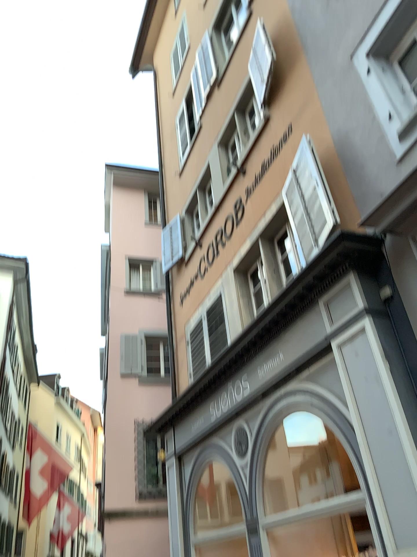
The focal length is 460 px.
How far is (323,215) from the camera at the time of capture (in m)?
4.50

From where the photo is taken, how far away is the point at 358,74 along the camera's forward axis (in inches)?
174

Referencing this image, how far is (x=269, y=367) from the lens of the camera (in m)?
4.97

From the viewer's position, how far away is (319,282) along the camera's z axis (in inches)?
167

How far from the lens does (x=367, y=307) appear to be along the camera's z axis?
382cm

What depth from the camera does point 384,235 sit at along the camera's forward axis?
148 inches

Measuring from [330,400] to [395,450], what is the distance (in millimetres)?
906

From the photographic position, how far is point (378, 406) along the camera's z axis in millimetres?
3463

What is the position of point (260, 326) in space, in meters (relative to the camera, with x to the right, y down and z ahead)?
(0.56, 0.56, 4.87)

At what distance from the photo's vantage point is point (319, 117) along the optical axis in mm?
4828

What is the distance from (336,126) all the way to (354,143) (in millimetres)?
336

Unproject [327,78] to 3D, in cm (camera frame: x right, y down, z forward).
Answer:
(125, -201, 479)

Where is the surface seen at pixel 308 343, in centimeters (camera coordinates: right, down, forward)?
(97, 68, 445)

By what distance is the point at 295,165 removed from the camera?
15.5 ft
